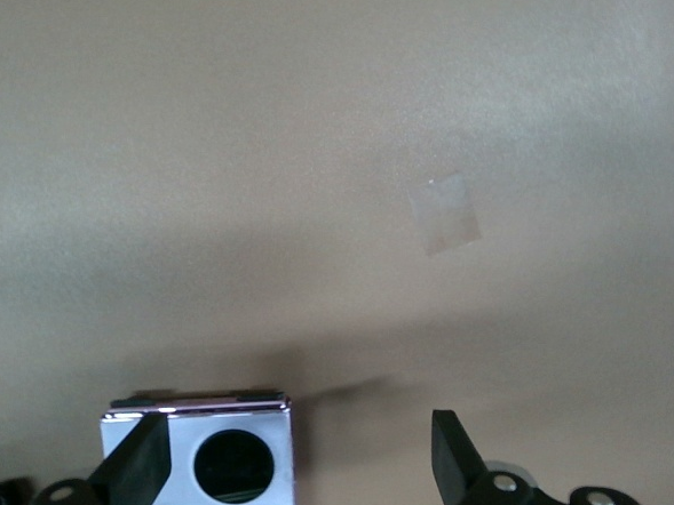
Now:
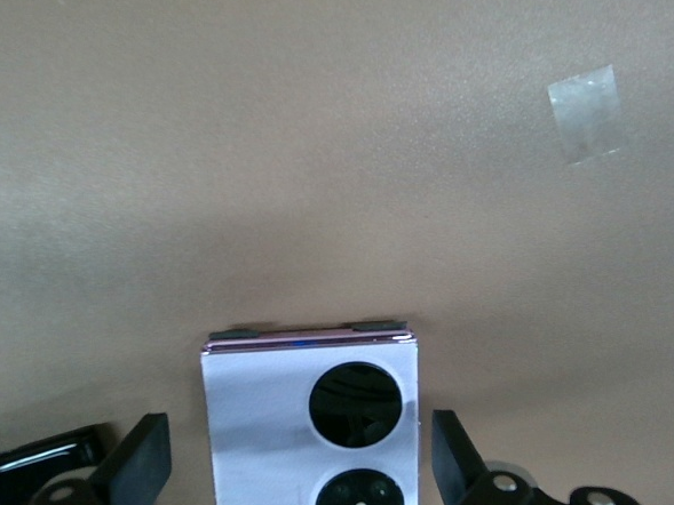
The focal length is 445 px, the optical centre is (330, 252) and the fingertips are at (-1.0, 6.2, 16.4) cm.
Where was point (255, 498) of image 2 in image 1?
out of view
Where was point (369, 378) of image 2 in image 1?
[243, 445]
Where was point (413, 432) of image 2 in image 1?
[287, 490]
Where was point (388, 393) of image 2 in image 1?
[261, 458]
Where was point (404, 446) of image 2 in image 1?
[279, 502]
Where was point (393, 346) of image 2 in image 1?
[266, 415]
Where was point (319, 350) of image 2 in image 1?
[203, 418]
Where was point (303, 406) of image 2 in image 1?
[189, 468]
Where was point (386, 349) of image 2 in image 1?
[260, 417]
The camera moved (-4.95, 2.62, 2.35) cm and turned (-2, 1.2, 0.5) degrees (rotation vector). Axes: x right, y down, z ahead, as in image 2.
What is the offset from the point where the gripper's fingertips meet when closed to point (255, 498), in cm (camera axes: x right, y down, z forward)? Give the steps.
Match in image 1: out of view, so can't triangulate
Estimated depth ≈ 15.8 cm
Right of the camera = (x − centre x) × depth ÷ focal length = (255 − 330) × 15.8 ÷ 445 = -2.7 cm
Down from the camera = (y − centre y) × depth ÷ focal length = (498 − 252) × 15.8 ÷ 445 = 8.7 cm
Offset = (right, down, depth) − fingertips = (-2.7, 8.7, 15.8) − (-1.0, 6.2, 16.4) = (-1.7, 2.5, -0.6) cm
If I closed now, would that point be between the fingertips? no
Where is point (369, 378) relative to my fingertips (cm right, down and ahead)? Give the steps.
Match in image 1: (243, 445)
Lens distortion: small
With the camera's turn undone = (243, 445) rotated by (2, -1.2, -0.5) degrees = (236, 428)
Disparity in x = 236 − 369 = -133 px
Pixels from centre = 236 − 330 = -94 px
Depth = (focal length × move right − pixels from centre × move ahead) ÷ disparity = (445 × (-4.95) − (-94) × 2.35) ÷ (-133) = (-2202.75 − (-220.9)) ÷ (-133) = -1981.85 ÷ (-133) = 14.9 cm
Right of the camera = (x − centre x) × depth ÷ focal length = (369 − 330) × 14.9 ÷ 445 = 1.3 cm
Down from the camera = (y − centre y) × depth ÷ focal length = (378 − 252) × 14.9 ÷ 445 = 4.2 cm
Offset = (right, down, depth) − fingertips = (1.3, 4.2, 14.9) − (-1.0, 6.2, 16.4) = (2.3, -2.0, -1.5) cm
If I closed now, would that point be between the fingertips? no
